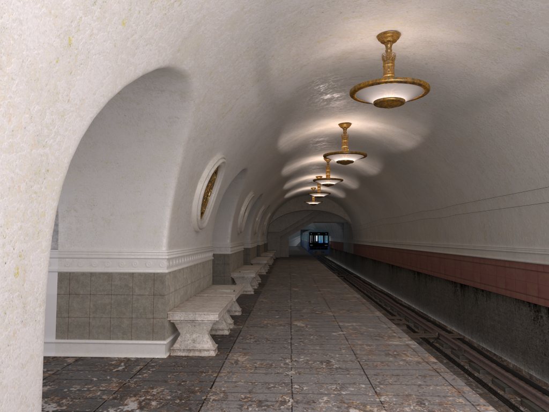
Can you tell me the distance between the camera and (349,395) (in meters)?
4.22

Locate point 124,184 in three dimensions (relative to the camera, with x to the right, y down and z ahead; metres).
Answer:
(-1.75, -0.25, 5.54)

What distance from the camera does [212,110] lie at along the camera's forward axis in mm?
5535

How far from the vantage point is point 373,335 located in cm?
682

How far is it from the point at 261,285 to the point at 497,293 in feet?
20.5

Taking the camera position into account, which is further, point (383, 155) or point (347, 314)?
point (383, 155)

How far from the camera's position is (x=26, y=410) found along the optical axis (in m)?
2.63

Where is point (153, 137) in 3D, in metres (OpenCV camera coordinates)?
(-1.33, -0.76, 5.23)

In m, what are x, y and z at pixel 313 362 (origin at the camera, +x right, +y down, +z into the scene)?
(0.44, 1.75, 5.30)

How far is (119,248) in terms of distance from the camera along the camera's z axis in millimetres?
5602

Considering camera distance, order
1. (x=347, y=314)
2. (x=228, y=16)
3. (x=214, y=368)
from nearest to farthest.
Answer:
(x=228, y=16), (x=214, y=368), (x=347, y=314)

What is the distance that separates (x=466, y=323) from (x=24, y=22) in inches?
453

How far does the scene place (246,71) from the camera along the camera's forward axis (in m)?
5.50

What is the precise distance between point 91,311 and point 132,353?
2.23 feet

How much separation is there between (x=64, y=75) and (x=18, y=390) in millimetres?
1714

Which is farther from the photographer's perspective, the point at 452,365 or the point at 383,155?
the point at 383,155

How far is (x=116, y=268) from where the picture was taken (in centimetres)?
558

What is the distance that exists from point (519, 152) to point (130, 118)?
6.01 metres

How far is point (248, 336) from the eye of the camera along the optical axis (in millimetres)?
6662

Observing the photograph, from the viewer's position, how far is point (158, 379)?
465 centimetres

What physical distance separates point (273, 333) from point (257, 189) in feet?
24.7

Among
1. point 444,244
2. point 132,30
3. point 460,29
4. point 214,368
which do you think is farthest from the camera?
point 444,244

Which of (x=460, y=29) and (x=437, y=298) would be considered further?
(x=437, y=298)
